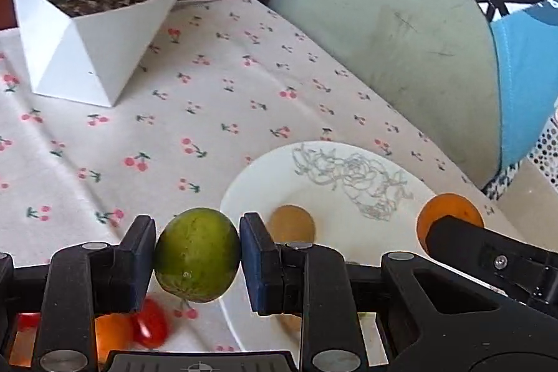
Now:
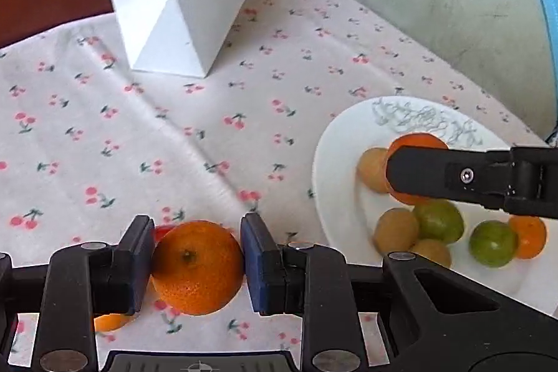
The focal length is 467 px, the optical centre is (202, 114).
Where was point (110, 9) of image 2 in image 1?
[16, 25]
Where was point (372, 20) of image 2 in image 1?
[307, 48]
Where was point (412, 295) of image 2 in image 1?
on the gripper
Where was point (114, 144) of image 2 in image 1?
[3, 182]
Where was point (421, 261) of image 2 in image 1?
on the gripper
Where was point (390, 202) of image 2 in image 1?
hidden
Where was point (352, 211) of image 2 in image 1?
hidden
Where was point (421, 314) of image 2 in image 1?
on the gripper
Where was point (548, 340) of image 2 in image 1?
on the gripper
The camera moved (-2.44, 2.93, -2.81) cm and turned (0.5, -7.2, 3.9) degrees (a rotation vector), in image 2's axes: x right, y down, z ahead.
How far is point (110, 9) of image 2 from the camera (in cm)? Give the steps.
Same point in image 1: (16, 25)
Lens distortion: too large to triangulate
Estimated depth ≈ 38.2 cm
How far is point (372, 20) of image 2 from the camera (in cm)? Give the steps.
Same point in image 1: (307, 48)
Lens distortion: too large to triangulate
Estimated depth ≈ 46.1 cm
